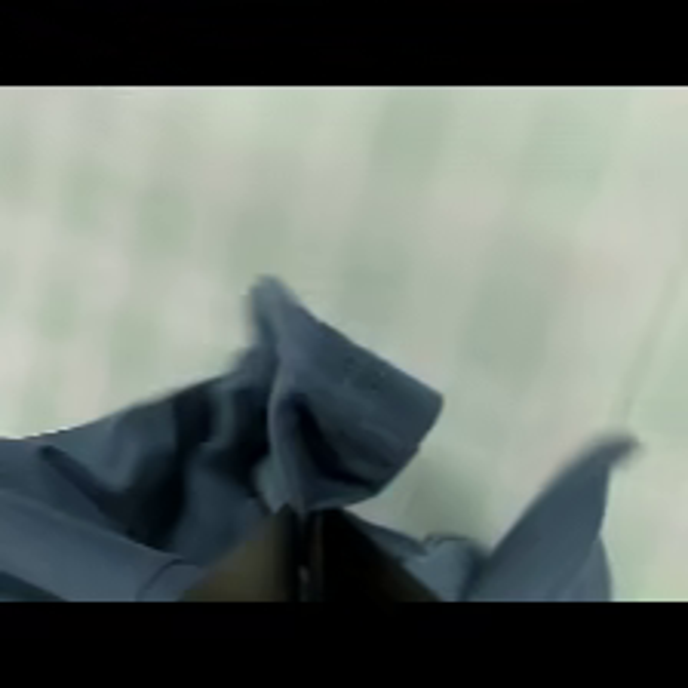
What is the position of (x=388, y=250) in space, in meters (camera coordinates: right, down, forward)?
(0.044, -0.065, 0.349)

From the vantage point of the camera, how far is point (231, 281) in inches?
15.80

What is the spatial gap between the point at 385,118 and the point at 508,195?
0.071 m

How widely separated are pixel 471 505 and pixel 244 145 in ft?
0.734

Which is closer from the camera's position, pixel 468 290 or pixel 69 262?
pixel 468 290

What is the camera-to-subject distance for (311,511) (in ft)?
0.614

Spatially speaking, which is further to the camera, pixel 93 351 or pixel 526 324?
pixel 93 351

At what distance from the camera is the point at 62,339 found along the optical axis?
18.95 inches

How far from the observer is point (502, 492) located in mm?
333

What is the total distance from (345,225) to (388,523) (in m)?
0.154

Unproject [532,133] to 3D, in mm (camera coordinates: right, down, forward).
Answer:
(100, -107, 302)

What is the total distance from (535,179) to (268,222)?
0.466 feet

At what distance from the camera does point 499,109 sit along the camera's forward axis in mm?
308

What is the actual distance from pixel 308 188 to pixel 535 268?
124mm

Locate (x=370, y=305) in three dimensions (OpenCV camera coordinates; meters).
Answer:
(0.036, -0.039, 0.359)

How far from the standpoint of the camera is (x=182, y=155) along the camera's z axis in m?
0.406

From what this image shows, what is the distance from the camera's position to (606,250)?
296mm

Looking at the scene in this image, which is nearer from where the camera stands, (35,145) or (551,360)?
(551,360)

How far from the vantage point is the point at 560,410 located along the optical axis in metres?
0.314

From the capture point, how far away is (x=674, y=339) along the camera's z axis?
0.288 meters

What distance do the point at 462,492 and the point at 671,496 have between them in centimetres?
9.0
